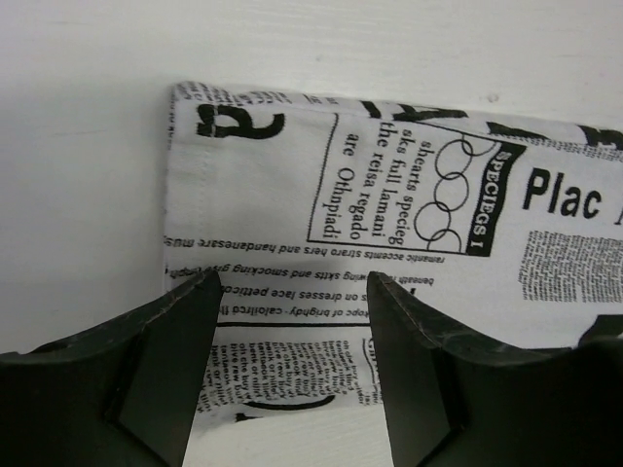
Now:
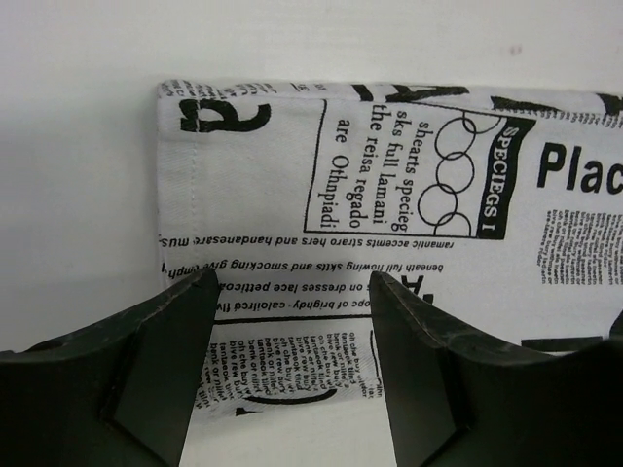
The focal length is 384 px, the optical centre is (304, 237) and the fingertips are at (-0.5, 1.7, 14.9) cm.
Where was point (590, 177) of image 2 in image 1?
[569, 202]
